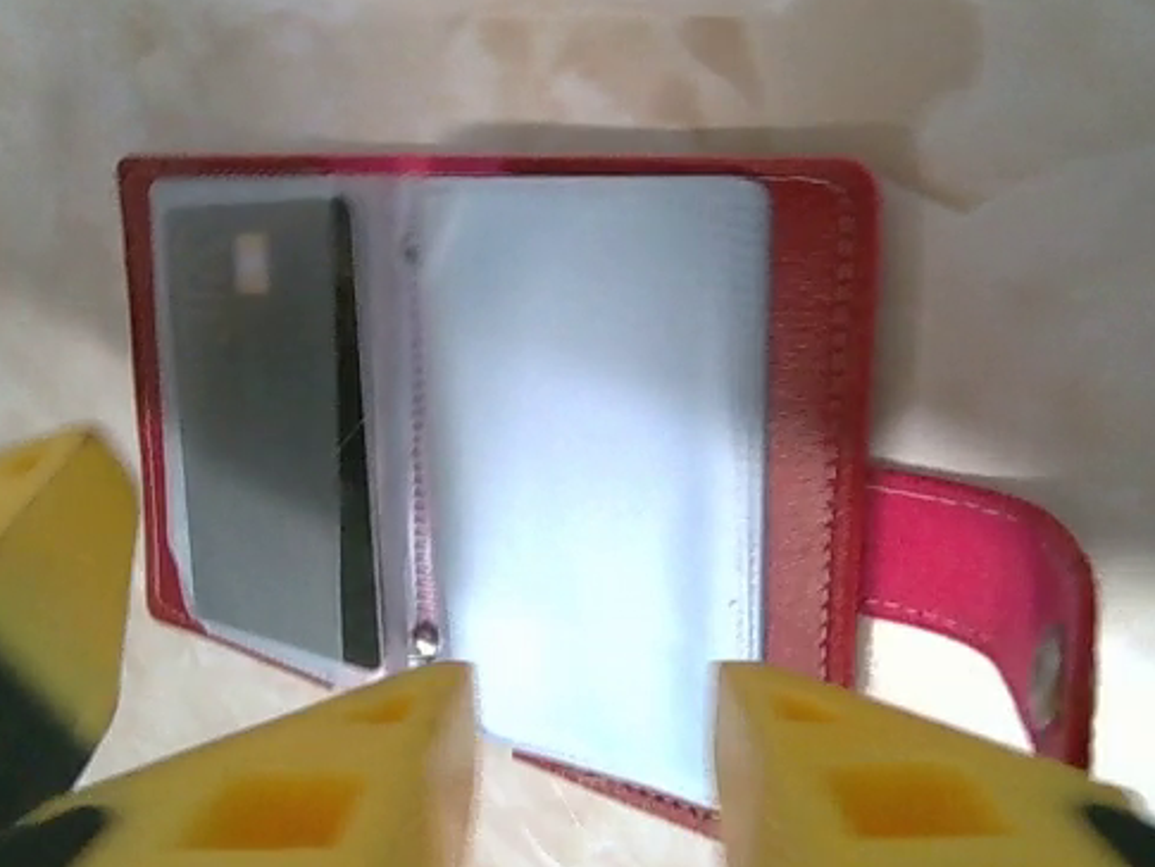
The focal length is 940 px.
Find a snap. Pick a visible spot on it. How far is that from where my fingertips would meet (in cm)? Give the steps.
Where the fingertips would meet: pixel (594, 707), depth ≈ 9.3 cm
Snap: pixel (1046, 677), depth ≈ 12.0 cm
Forward = object depth − fingertip depth = 12.0 − 9.3 = 2.7 cm
Right of the fingertips ≈ 5.8 cm
Down from the fingertips ≈ 0.6 cm
Straight-line distance = √(forward² + right² + down²) = √(2.7² + 5.8² + 0.6²) = 6.4 cm
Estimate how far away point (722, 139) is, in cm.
13.2
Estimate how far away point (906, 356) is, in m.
0.123
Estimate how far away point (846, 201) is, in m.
0.123
